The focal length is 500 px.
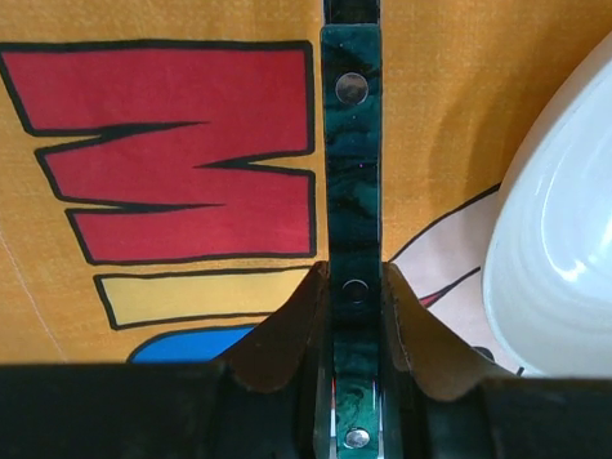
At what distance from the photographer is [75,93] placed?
0.424 ft

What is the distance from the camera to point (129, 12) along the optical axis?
11.7 centimetres

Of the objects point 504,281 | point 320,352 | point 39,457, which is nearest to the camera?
point 39,457

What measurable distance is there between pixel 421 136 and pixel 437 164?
13 millimetres

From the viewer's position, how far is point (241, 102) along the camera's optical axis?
0.134 metres

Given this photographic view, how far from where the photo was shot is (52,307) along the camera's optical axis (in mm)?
182

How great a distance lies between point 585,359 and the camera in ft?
0.673

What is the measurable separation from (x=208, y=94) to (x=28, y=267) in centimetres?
8.6

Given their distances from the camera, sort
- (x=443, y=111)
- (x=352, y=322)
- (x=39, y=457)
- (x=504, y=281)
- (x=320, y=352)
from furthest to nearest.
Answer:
(x=504, y=281)
(x=443, y=111)
(x=352, y=322)
(x=320, y=352)
(x=39, y=457)

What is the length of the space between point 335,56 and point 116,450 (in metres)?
0.080

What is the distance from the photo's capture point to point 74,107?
0.432ft

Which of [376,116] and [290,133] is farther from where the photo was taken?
[290,133]

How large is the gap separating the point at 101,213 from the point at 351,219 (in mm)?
85

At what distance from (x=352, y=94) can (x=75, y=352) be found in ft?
0.518

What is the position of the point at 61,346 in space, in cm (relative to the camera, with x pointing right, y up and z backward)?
(-9.0, -4.3, -19.6)

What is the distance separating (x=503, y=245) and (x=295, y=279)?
74mm

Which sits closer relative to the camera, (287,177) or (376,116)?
(376,116)

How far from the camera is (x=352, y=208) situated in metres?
0.108

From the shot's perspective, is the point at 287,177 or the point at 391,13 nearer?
the point at 391,13

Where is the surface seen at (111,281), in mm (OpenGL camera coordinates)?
(-65, -17, -175)

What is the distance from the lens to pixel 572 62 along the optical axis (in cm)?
13.1

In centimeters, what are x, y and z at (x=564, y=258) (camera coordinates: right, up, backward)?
(9.9, -1.1, -18.5)

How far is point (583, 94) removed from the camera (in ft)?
0.355
